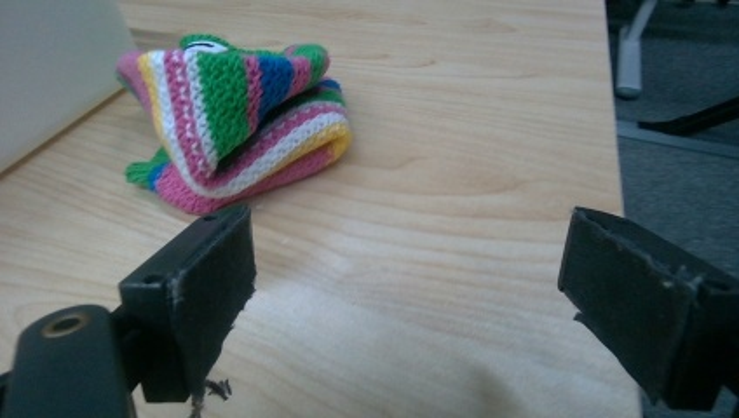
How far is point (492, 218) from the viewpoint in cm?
16.6

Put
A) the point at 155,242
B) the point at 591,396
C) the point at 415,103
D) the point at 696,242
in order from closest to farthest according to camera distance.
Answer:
the point at 591,396
the point at 155,242
the point at 415,103
the point at 696,242

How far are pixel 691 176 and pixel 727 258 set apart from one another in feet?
0.861

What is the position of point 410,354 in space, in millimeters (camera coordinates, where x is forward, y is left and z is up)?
(129, -14, -50)

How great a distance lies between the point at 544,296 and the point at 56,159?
0.825ft

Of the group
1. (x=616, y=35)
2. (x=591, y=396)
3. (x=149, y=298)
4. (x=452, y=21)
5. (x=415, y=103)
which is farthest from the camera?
(x=616, y=35)

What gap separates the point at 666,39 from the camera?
1479 mm

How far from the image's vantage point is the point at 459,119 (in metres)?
0.214

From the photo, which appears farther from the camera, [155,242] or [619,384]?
[155,242]

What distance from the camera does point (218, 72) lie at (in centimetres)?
13.1

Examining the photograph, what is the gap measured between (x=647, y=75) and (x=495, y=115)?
1.488m

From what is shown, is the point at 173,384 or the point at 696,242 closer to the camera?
the point at 173,384

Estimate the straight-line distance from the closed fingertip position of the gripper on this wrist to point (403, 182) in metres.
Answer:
0.074

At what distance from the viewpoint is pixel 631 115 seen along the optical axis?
1.176m

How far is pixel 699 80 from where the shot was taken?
1.287 metres

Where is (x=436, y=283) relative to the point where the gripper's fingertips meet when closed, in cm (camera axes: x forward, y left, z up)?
(3.4, -1.7, -2.2)

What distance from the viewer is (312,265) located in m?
0.154

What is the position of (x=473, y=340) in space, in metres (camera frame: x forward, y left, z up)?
(0.131, -0.036, -0.046)

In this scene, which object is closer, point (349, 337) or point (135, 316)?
point (135, 316)

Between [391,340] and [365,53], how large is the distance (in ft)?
0.685

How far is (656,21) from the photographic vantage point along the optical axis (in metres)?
1.585

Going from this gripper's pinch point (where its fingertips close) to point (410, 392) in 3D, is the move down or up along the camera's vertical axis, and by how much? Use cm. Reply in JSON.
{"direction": "down", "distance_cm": 5.2}

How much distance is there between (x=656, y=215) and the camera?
920mm

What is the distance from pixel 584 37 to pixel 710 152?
3.630 feet

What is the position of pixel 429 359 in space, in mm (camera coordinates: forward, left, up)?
(127, -20, -51)

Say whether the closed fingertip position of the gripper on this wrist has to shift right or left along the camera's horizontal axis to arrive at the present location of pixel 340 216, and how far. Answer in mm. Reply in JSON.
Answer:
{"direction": "left", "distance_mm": 21}

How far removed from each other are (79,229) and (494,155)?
20.0 centimetres
